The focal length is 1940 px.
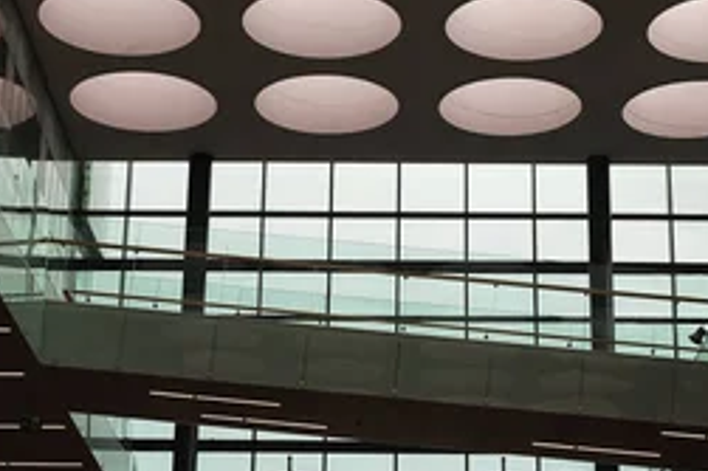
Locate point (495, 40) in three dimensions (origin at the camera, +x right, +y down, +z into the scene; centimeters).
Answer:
(251, -346, 3446)

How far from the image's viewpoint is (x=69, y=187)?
131 ft

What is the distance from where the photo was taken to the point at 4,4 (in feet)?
107

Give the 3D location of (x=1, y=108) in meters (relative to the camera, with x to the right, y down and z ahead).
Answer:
(-4.41, -1.59, 24.37)

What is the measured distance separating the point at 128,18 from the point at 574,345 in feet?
36.1

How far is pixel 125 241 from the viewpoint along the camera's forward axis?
95.1ft

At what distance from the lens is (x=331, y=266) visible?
96.5 ft

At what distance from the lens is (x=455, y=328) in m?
28.0

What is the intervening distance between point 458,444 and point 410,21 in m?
7.93

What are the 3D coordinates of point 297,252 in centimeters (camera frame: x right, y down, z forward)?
(-87, 26, 2989)

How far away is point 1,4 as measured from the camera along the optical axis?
3204 centimetres

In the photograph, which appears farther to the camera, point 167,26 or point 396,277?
point 167,26

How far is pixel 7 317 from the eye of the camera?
23892 millimetres

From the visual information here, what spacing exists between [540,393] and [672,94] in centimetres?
1077

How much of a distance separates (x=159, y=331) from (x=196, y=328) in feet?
1.69

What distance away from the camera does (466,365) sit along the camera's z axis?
91.5 feet

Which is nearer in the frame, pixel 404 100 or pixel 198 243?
pixel 198 243

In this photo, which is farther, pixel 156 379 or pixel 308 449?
pixel 308 449

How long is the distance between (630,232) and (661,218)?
0.73 metres

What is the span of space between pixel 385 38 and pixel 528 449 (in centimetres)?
822

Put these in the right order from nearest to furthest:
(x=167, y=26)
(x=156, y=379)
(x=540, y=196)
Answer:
1. (x=156, y=379)
2. (x=167, y=26)
3. (x=540, y=196)

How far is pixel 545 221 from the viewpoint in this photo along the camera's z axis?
41958 millimetres

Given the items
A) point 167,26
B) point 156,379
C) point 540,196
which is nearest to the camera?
point 156,379
